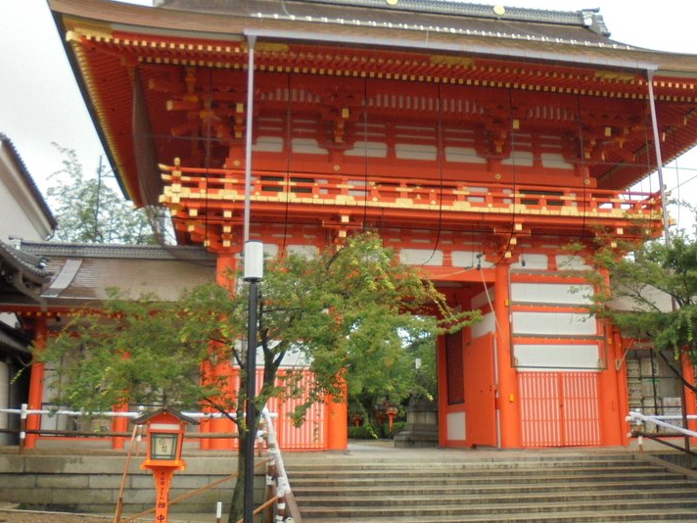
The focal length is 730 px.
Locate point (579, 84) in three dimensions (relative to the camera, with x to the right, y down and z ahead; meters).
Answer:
(4.88, -3.74, 15.51)

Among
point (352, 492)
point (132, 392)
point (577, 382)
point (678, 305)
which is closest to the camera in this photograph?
point (132, 392)

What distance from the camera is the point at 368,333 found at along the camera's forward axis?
851 cm

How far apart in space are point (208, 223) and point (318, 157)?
120 inches

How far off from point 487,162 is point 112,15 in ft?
28.4

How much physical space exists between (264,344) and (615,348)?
980 cm

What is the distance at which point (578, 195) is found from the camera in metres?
16.5

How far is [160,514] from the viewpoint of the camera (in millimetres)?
8076

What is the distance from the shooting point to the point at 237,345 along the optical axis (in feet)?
35.4

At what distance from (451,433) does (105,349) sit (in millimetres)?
11819

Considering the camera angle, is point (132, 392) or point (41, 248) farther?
point (41, 248)

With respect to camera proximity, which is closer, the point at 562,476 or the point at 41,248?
the point at 562,476

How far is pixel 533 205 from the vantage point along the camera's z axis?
54.9ft

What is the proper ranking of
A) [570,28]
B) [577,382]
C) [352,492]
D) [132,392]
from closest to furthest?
[132,392]
[352,492]
[577,382]
[570,28]

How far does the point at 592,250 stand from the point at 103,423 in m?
11.0

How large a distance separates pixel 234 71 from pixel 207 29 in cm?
152

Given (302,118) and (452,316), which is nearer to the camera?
(452,316)

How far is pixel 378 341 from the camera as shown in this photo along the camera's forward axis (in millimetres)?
8450

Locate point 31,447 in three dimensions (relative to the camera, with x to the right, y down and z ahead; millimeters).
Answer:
(-6394, 3742, 14783)

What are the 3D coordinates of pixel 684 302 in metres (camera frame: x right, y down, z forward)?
(5.78, 0.70, 12.68)

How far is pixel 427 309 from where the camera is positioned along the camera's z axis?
2026cm

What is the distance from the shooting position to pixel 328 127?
1634 cm

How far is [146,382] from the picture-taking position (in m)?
8.72
